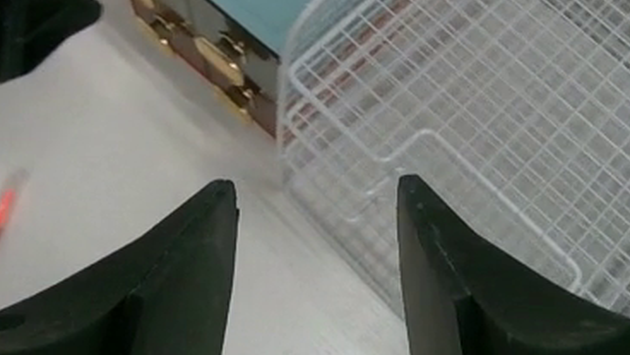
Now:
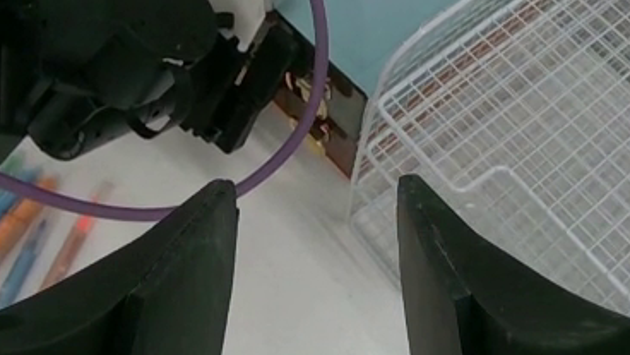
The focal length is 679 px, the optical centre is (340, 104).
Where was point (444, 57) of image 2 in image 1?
[358, 14]
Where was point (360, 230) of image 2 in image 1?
[296, 197]
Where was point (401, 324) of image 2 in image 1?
[344, 290]
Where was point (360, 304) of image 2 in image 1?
[300, 273]
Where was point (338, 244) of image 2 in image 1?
[273, 213]
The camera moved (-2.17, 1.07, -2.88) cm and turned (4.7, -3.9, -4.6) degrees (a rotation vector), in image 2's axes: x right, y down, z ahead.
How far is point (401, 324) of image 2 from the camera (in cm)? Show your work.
Same point in image 1: (344, 290)
Lens distortion: small
With the camera's turn undone = (344, 290) rotated by (-4.7, 3.9, 4.6) degrees = (373, 353)
Parallax in y = 353 - 324 = 29 px
Pixels from centre = 353 - 104 = 249 px
Depth = (focal length · move down - pixels from centre · move ahead) / parallax = (679 · 1.07 - 249 · (-2.88)) / 29 = (726.53 - (-717.12)) / 29 = 1443.65 / 29 = 49.8 cm
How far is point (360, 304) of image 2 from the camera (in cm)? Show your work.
Same point in image 1: (300, 273)
Lens distortion: small
With the camera's turn undone = (300, 273) rotated by (-4.7, 3.9, 4.6) degrees = (330, 331)
Parallax in x = 330 - 360 = -30 px
Pixels from centre = 330 - 340 = -10 px
Depth = (focal length · move right - pixels from centre · move ahead) / parallax = (679 · (-2.17) - (-10) · (-2.88)) / (-30) = (-1473.43 - 28.8) / (-30) = -1502.23 / (-30) = 50.1 cm
